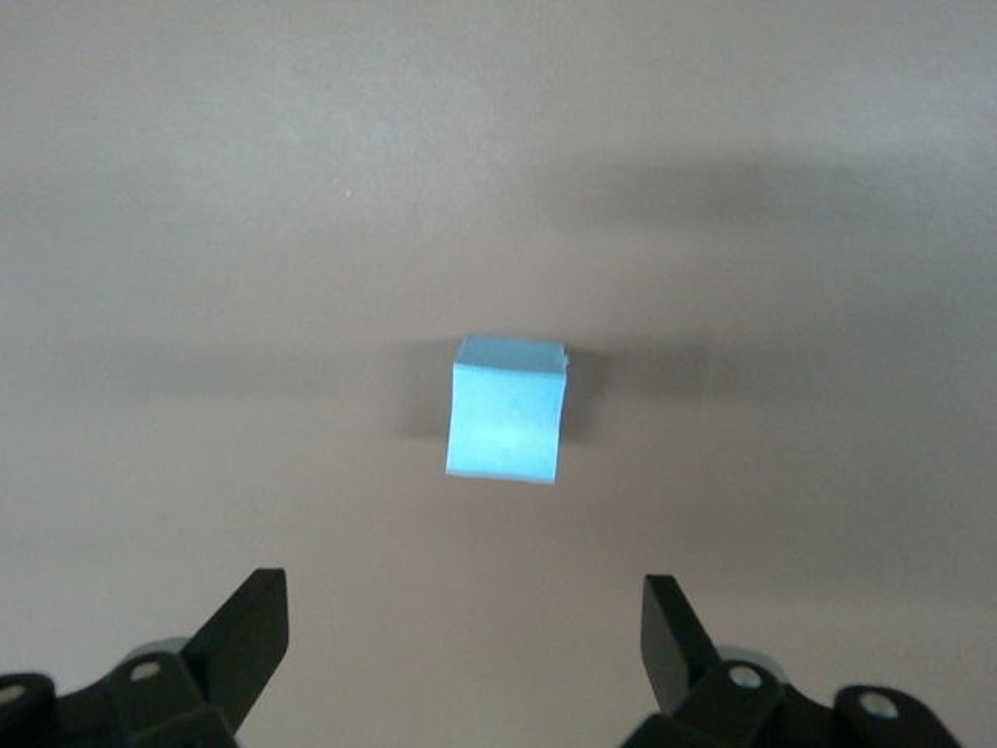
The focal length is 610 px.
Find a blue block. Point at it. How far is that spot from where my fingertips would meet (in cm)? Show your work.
Where the fingertips would meet: pixel (465, 609), depth ≈ 16.4 cm
Blue block: pixel (507, 415), depth ≈ 31.5 cm
Forward = object depth − fingertip depth = 31.5 − 16.4 = 15.1 cm
Right of the fingertips ≈ 1.2 cm
Down from the fingertips ≈ -4.4 cm
Total distance = √(forward² + right² + down²) = √(15.1² + 1.2² + (-4.4)²) = 15.8 cm
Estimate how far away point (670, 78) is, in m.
0.305
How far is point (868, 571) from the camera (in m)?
0.390
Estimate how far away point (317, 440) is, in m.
0.386
